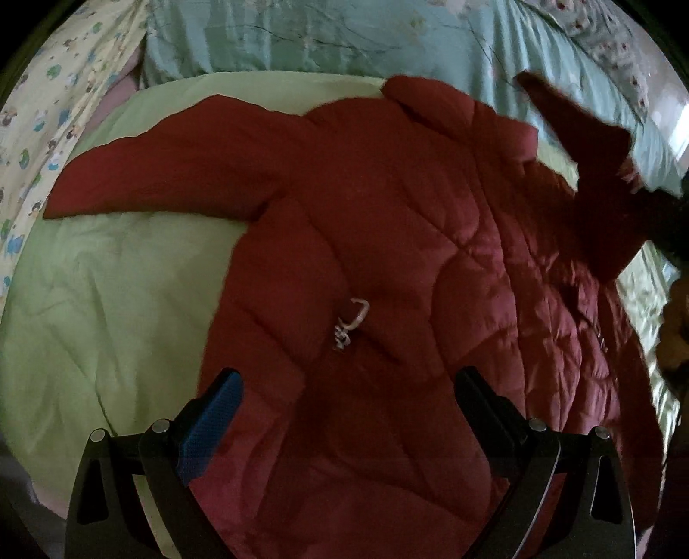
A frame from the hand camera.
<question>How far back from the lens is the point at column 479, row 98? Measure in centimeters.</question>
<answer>Close to 36.5 cm.</answer>
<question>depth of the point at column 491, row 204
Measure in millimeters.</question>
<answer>Around 266 mm.</answer>
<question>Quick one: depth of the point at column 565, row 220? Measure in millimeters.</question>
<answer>Close to 272 mm.</answer>
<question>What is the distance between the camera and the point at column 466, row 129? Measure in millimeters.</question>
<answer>I'd say 316 mm.</answer>
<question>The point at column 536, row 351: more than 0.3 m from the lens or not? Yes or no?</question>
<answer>No</answer>
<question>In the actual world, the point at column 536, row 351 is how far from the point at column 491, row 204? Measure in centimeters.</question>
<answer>Just about 17.0 cm.</answer>
